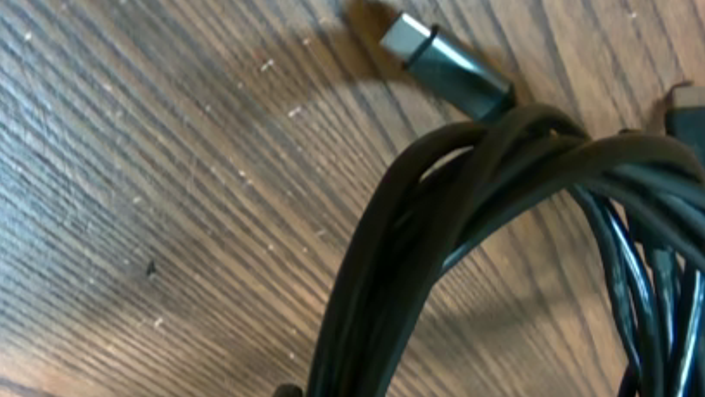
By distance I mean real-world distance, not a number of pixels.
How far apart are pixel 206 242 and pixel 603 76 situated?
0.371 ft

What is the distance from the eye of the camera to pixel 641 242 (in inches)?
5.13

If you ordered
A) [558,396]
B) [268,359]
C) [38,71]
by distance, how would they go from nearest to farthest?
[38,71]
[268,359]
[558,396]

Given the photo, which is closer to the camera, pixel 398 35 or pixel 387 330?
pixel 387 330

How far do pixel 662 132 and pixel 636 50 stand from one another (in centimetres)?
3.0

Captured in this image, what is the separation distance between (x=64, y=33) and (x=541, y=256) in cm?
14.5

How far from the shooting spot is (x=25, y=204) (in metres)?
0.126

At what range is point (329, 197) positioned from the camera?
14.7cm

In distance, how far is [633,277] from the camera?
13.4 cm

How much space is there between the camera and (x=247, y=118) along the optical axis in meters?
0.130

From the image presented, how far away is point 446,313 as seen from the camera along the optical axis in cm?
18.1

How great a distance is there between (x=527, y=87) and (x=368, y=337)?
0.093 metres

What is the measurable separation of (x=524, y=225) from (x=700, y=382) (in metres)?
0.060

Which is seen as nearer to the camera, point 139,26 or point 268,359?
point 139,26

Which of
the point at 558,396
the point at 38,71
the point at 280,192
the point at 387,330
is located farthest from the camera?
the point at 558,396

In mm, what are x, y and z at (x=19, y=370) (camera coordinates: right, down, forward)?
(-91, 47, 148)

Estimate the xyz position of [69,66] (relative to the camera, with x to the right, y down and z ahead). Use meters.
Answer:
(-0.058, -0.027, 0.114)

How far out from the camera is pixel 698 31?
0.500 feet

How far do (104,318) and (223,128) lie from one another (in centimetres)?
6.3

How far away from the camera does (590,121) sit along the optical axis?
0.517ft

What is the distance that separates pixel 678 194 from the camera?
0.365ft

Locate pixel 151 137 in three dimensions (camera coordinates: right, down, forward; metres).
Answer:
(-0.046, -0.014, 0.126)

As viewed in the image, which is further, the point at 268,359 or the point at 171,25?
the point at 268,359
